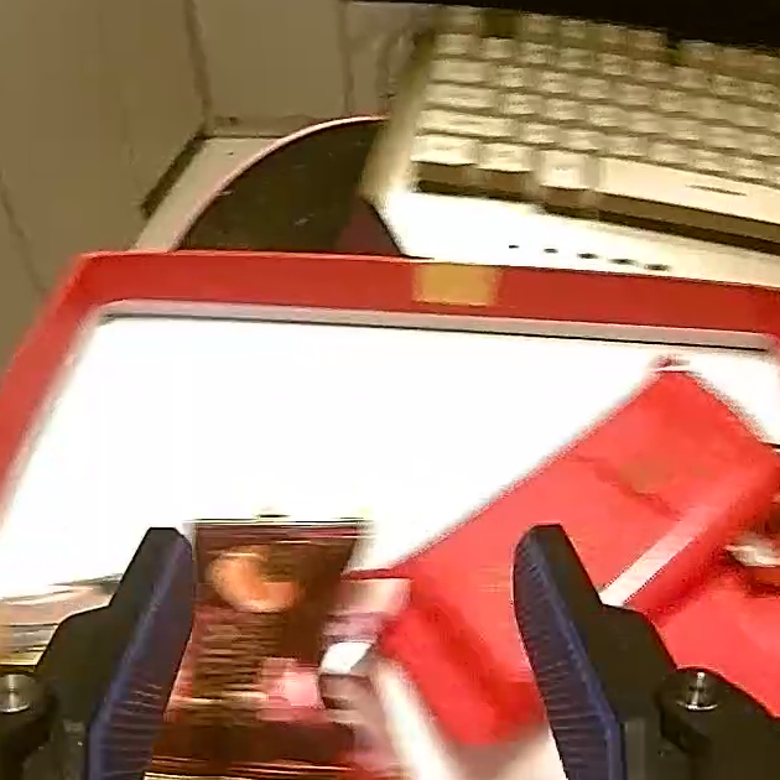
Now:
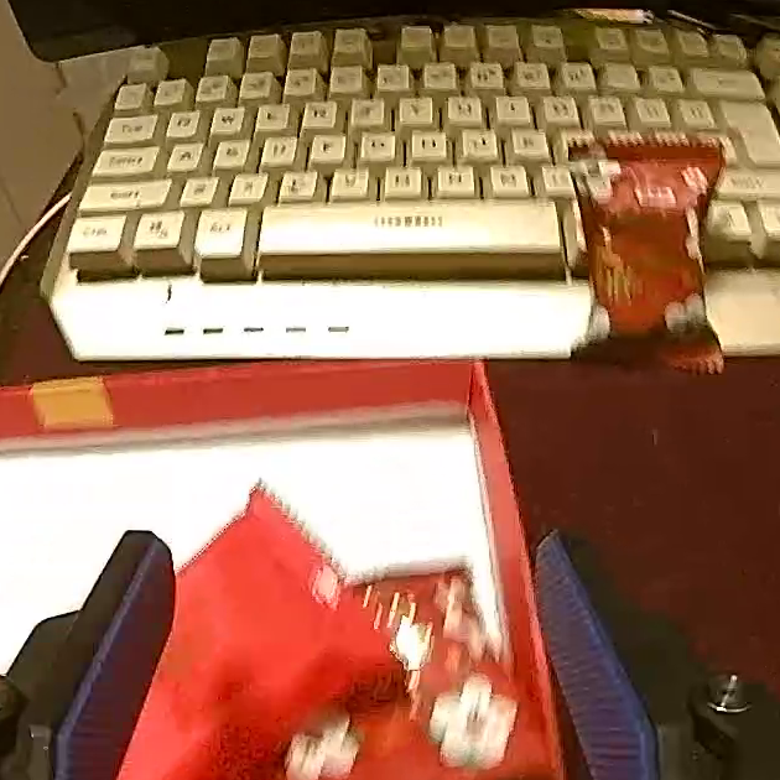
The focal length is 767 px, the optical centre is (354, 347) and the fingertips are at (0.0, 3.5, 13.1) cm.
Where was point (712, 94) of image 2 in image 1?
out of view
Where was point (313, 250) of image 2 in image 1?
[647, 198]
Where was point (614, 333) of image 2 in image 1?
out of view
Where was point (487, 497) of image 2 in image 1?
out of view
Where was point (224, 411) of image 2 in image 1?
[590, 313]
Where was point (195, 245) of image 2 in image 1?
[539, 176]
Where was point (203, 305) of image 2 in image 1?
[540, 228]
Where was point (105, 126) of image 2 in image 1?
[429, 65]
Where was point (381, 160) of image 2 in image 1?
[689, 140]
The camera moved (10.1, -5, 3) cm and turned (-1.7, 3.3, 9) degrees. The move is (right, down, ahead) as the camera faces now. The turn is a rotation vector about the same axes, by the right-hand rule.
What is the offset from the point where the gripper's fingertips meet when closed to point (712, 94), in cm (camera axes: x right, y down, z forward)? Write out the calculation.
Match in image 1: out of view, so can't triangulate
Depth by eye ~ 27.6 cm
Right of the camera ~ 14.6 cm
Down from the camera ~ -10.3 cm
From the fingertips = (right, down, depth) - fingertips = (14.6, -10.3, 27.6) - (0.0, 3.5, 13.1) = (14.6, -13.8, 14.5) cm
If I closed now, would that point be between the fingertips? no
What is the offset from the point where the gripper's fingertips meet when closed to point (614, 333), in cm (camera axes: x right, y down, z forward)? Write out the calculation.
Match in image 1: out of view, so can't triangulate
Depth by eye ~ 23.0 cm
Right of the camera ~ 8.1 cm
Down from the camera ~ -0.4 cm
From the fingertips = (right, down, depth) - fingertips = (8.1, -0.4, 23.0) - (0.0, 3.5, 13.1) = (8.1, -3.9, 9.9) cm
If I closed now, would that point be between the fingertips? no
